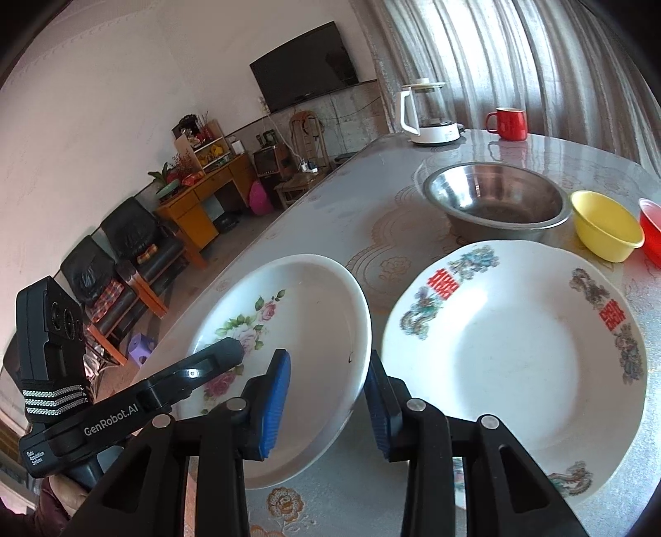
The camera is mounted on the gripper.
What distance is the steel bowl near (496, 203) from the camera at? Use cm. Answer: 24.5 centimetres
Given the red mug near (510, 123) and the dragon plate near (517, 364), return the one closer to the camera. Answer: the dragon plate
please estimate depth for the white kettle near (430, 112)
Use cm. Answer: 46.1 centimetres
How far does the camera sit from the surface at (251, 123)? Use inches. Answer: 88.3 inches
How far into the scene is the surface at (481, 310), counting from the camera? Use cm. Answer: 15.7 centimetres
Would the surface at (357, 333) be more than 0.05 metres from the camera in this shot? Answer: yes
